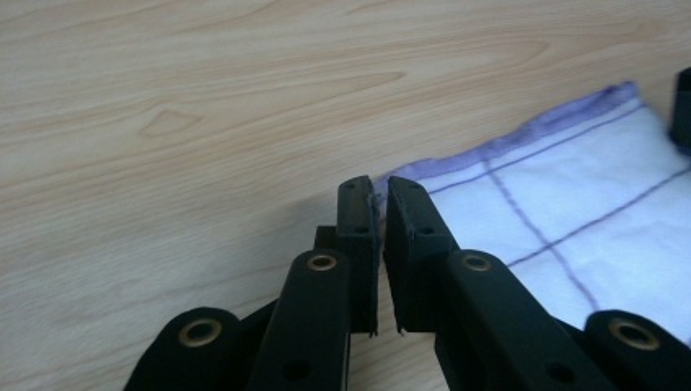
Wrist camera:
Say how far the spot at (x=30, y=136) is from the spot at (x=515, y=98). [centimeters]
19.7
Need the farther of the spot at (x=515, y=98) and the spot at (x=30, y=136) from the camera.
spot at (x=515, y=98)
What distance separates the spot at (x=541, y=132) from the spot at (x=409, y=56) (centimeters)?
7.1
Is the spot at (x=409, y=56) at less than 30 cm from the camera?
Yes
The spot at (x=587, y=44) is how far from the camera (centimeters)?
20.7
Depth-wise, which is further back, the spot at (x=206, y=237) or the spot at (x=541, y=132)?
spot at (x=541, y=132)
